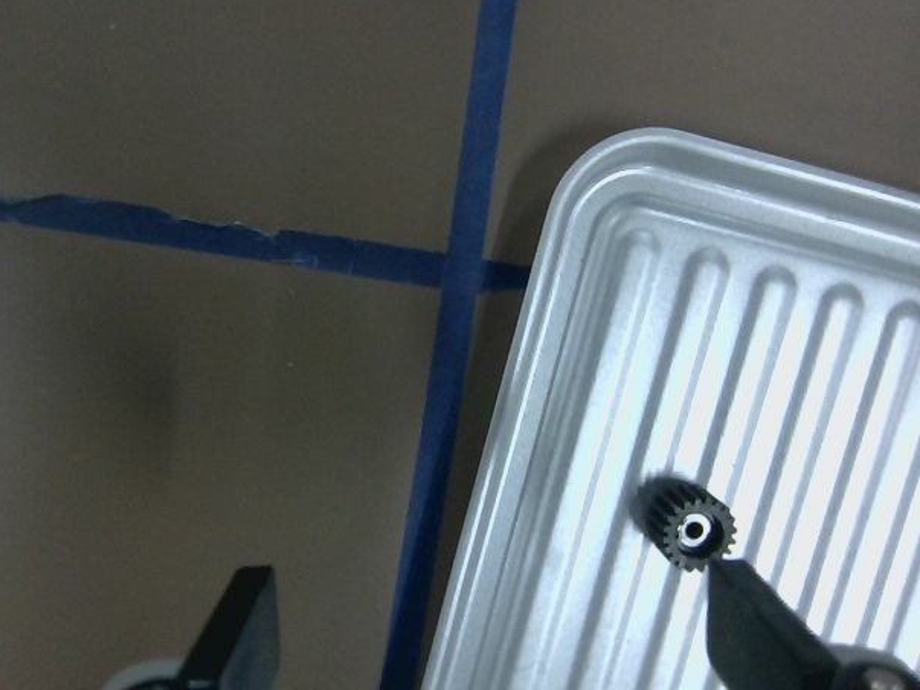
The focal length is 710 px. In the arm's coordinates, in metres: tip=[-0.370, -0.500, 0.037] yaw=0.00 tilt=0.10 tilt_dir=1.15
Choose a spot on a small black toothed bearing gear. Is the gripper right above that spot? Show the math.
Small black toothed bearing gear: at (687, 522)
Going straight down, the gripper lands at: (472, 527)
Error right in the image ≈ 0.059 m
Error up in the image ≈ 0.001 m
Image right, in the arm's axes = (cos(yaw), sin(yaw)) = (cos(0.00), sin(0.00)) = (1.000, 0.000)
Image up, in the arm's axes = (-sin(yaw), cos(yaw)) = (0.000, 1.000)
Move = error right · image right + error up · image up = 0.059 · (1.000, 0.000) + 0.001 · (0.000, 1.000) = (0.059, 0.001) m
Goal = tip + move = (-0.370, -0.500) + (0.059, 0.001) = (-0.311, -0.499) m
Length of the move = √(0.059² + 0.001²) = 0.059 m
Lined up (within 0.02 m)? 0.059 ≥ 0.02, so no
